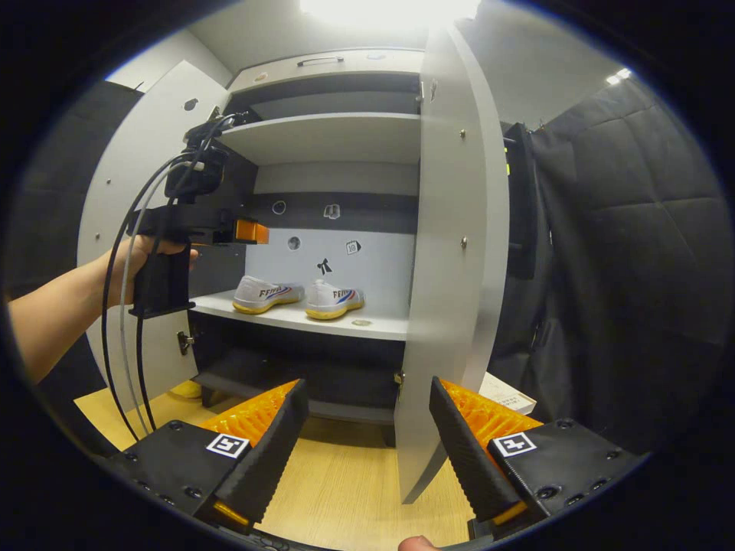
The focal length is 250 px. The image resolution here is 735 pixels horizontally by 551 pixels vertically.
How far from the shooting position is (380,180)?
0.616m

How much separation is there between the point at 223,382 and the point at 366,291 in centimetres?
44.4

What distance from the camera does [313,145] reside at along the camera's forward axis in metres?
0.511

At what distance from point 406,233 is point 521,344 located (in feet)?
2.640

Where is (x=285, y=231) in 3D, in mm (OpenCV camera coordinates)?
(-229, -141, 651)

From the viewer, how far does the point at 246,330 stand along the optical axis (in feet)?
2.205

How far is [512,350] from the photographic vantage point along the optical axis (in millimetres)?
911

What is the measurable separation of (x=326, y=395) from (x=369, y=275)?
1.181ft

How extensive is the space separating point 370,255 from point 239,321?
0.440 metres

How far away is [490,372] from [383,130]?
1.136 meters

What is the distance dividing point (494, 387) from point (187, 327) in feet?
2.569

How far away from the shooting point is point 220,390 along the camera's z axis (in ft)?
1.271

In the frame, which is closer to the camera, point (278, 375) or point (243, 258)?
point (278, 375)

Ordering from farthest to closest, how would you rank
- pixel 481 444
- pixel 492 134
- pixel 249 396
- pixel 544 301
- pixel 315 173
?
pixel 544 301, pixel 315 173, pixel 249 396, pixel 492 134, pixel 481 444

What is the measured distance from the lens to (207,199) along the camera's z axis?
1.485 feet

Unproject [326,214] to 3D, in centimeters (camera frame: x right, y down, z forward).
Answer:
(-11.1, -18.8, 63.8)

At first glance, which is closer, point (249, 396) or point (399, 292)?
point (249, 396)

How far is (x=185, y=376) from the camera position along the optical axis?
1.231 ft

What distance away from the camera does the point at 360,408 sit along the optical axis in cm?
40.4

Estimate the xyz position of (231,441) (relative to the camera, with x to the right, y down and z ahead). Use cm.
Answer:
(-5.2, 7.1, 6.1)

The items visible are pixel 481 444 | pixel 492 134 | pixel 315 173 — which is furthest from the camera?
pixel 315 173

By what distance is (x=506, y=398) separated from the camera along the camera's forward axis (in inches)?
18.54

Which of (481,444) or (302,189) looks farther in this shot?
(302,189)
